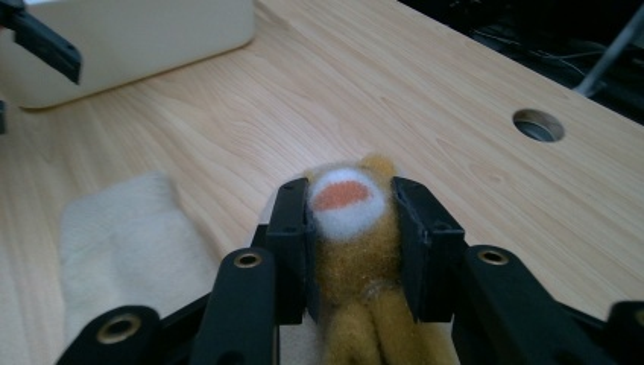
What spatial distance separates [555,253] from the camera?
0.244m

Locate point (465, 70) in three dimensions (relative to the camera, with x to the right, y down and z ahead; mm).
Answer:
(169, -131, 385)

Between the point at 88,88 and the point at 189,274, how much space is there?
248mm

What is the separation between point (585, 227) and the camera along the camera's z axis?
25.9cm

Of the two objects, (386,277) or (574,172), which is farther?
(574,172)

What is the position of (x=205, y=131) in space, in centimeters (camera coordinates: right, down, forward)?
(-10.8, -4.7, 30.8)

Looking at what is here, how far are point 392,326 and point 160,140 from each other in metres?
0.284

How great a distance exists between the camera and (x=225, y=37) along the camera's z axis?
0.374 metres

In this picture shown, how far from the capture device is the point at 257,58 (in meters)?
0.387

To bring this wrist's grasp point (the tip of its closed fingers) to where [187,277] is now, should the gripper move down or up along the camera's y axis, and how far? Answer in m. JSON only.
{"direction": "down", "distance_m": 0.051}

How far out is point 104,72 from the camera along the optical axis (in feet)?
1.059

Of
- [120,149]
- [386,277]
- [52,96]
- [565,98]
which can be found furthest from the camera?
[565,98]

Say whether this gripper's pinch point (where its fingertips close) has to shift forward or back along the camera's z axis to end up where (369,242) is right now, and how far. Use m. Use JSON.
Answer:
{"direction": "back", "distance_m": 0.027}

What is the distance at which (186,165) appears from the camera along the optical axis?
0.282 metres

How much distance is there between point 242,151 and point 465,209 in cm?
19.5

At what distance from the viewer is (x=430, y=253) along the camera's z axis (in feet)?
0.233

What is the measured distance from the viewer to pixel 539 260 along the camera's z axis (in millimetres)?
240

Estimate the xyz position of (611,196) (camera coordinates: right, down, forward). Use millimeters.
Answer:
(247, 13, 279)

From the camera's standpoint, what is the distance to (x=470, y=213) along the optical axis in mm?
262

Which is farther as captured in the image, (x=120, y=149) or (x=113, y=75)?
(x=113, y=75)

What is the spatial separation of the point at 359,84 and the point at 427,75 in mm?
83

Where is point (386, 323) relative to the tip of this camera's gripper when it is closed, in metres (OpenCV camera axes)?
(0.007, 0.028, -0.032)

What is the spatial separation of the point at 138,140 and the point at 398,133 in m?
0.241

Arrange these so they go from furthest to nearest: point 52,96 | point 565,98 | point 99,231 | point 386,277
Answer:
point 565,98 > point 52,96 > point 99,231 > point 386,277

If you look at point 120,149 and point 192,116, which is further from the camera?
point 192,116

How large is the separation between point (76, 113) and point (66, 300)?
19.7cm

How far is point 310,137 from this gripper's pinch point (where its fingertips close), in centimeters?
20.3
